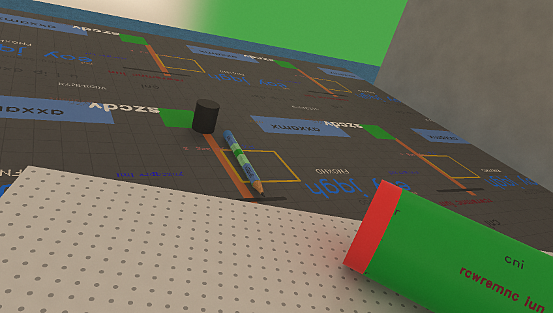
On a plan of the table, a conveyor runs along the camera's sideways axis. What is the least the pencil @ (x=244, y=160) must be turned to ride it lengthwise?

~67 deg

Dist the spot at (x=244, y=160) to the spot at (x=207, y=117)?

~7.2 centimetres

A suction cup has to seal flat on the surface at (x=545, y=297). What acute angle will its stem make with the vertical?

~48 deg

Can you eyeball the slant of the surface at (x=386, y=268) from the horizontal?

~82 deg

